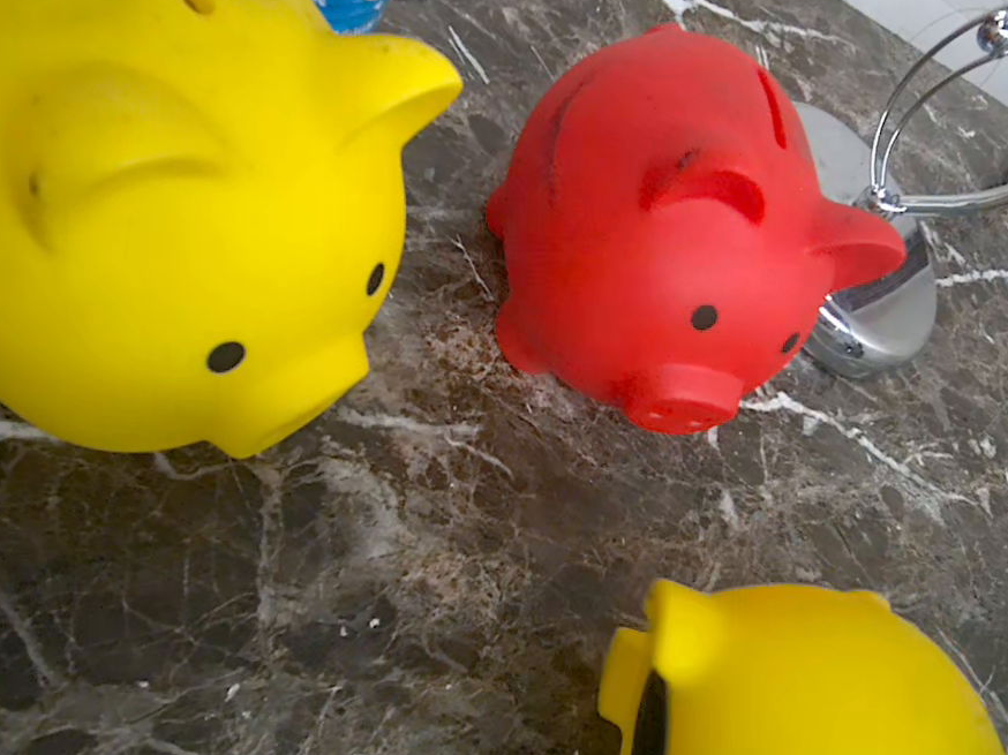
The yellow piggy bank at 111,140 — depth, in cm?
around 10.9 cm
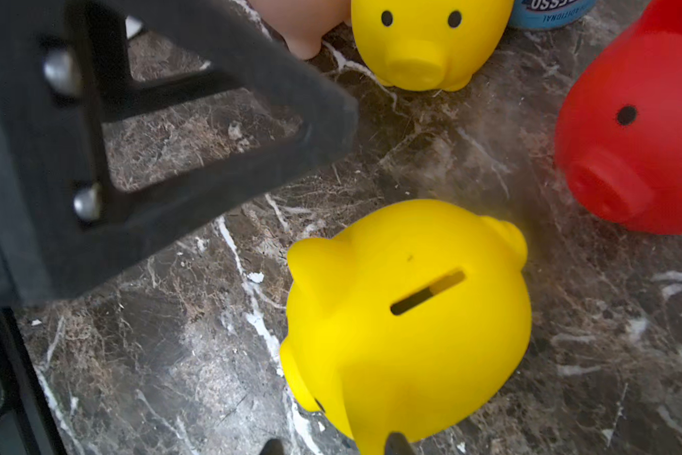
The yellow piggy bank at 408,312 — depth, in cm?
around 12.4 cm
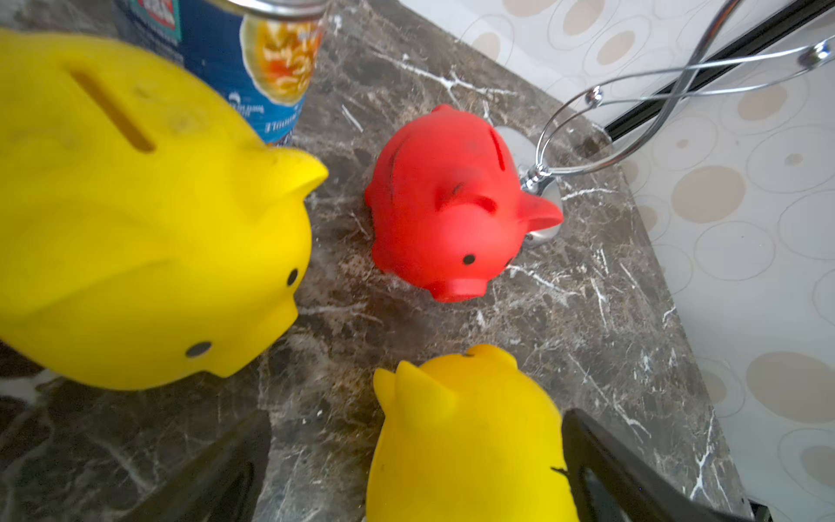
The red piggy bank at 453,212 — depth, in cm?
around 15.7 cm
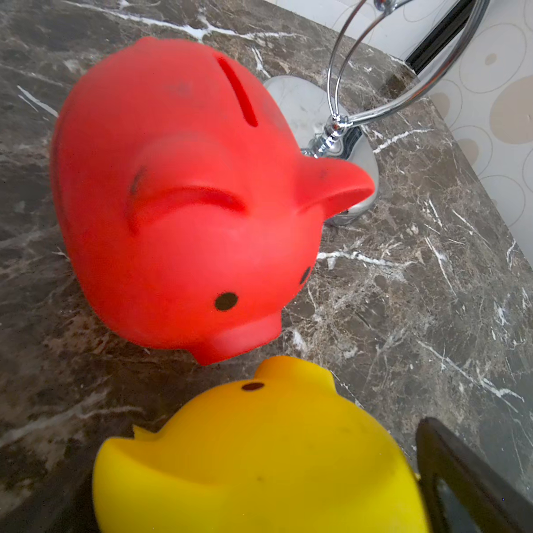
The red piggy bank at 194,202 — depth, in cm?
around 7.9 cm
